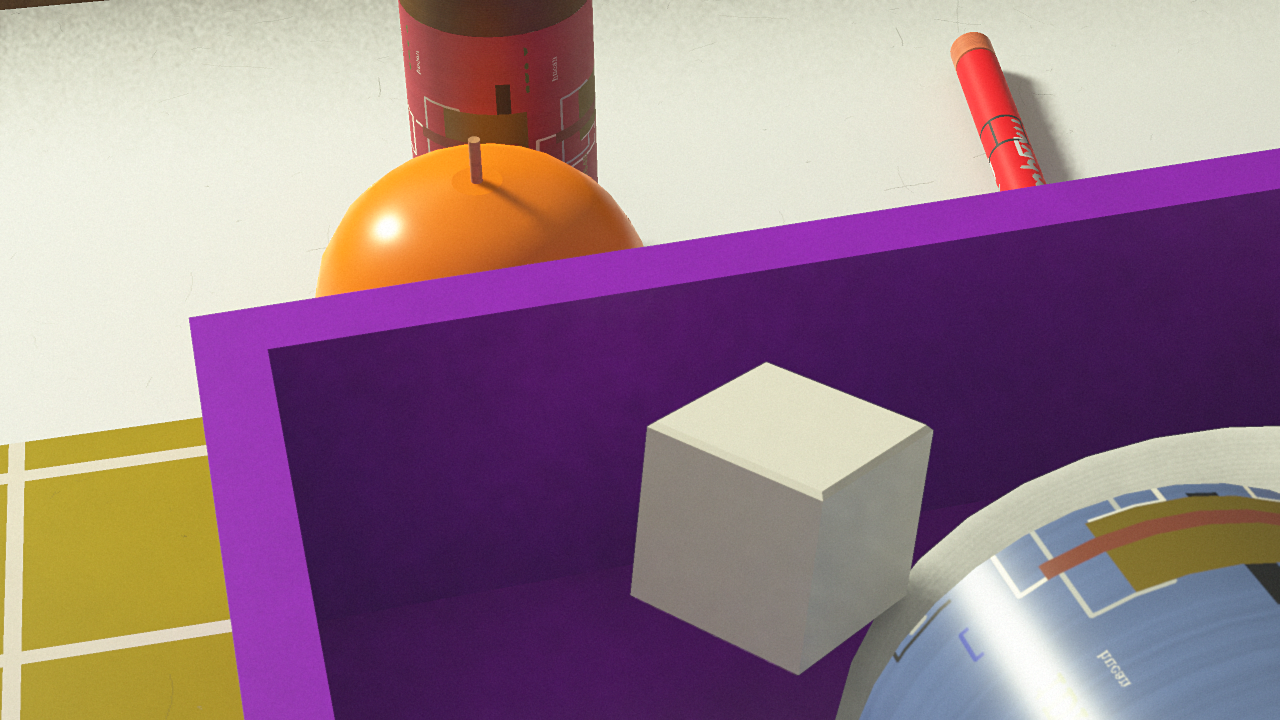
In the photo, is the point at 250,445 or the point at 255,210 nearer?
the point at 250,445

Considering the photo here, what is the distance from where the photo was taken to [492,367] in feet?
1.369

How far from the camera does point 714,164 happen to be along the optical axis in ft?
1.908

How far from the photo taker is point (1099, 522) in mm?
284

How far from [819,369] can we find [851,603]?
0.267 feet

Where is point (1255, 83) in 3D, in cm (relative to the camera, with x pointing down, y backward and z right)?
(-7.7, -61.0, 17.2)

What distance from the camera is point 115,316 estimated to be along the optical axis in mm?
534

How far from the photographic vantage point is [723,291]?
420 millimetres

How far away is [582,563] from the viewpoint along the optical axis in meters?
0.456

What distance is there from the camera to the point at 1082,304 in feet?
1.458

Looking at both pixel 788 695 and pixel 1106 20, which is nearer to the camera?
pixel 788 695

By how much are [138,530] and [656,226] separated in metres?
0.159

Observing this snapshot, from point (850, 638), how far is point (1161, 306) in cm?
9.4

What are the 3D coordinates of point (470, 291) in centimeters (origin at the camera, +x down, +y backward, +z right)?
(-1.3, -41.5, -3.2)

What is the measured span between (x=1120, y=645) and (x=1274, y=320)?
0.213 m

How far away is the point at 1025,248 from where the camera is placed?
431 mm

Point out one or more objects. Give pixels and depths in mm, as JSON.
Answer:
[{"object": "marker", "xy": [995, 113], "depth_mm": 578}]

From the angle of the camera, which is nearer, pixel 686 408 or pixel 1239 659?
pixel 1239 659
